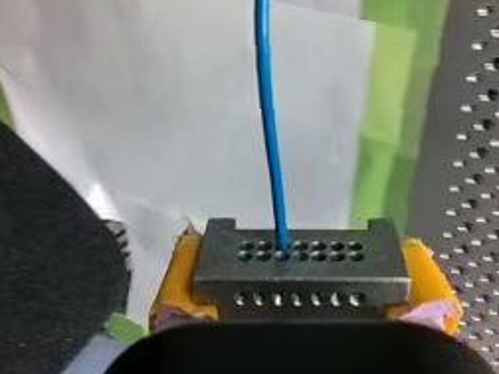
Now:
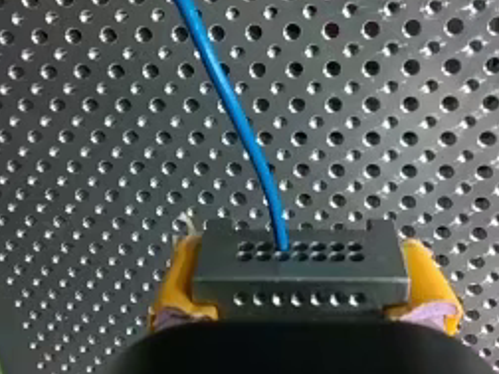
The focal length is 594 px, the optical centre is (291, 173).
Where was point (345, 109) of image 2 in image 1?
out of view
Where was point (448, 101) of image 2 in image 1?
out of view
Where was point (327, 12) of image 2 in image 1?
out of view
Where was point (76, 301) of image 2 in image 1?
out of view
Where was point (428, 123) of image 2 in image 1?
out of view
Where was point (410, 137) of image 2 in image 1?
out of view
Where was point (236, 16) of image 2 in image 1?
out of view
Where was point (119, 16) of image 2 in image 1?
out of view
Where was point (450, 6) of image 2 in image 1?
out of view
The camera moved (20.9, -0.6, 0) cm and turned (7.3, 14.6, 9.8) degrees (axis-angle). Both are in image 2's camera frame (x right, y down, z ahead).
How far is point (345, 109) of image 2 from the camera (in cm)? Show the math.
Match in image 1: out of view, so can't triangulate
Depth ≈ 32.1 cm
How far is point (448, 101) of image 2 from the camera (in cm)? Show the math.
Match in image 1: out of view, so can't triangulate
Depth ≈ 31.6 cm
